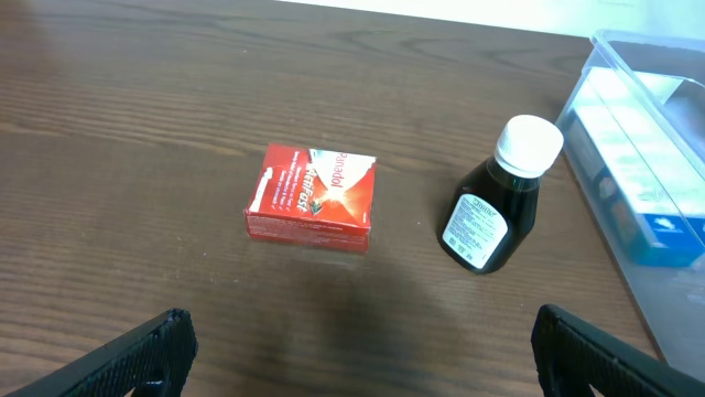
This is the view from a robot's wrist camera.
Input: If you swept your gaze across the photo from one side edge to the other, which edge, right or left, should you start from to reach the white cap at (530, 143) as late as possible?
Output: left
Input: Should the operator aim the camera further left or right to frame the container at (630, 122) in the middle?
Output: right
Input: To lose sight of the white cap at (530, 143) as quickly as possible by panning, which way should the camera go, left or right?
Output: left
